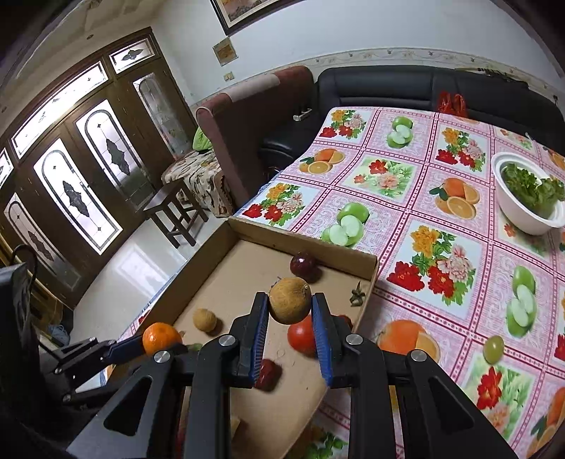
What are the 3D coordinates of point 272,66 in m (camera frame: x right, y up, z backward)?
(-0.147, 1.620, -1.511)

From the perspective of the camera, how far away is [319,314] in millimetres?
102

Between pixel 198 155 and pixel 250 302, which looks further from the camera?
pixel 198 155

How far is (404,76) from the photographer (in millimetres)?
870

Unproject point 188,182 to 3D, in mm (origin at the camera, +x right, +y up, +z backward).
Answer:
(-919, 559, -1796)

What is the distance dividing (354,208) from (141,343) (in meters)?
0.290

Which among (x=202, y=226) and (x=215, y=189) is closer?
(x=215, y=189)

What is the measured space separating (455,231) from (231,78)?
2580 mm

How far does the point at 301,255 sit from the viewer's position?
0.228 meters

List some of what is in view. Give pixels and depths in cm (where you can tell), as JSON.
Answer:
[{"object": "brown round fruit", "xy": [290, 304], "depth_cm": 11.3}, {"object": "white bowl", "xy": [523, 219]}]

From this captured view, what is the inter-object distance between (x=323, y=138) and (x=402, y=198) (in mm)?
232

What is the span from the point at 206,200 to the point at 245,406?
6.027ft

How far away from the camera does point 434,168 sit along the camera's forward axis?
0.917 feet

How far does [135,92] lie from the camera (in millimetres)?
1748

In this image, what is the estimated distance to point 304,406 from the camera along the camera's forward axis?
0.477ft

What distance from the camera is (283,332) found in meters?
0.198

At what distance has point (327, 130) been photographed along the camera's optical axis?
41.8cm

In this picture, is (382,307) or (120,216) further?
(120,216)
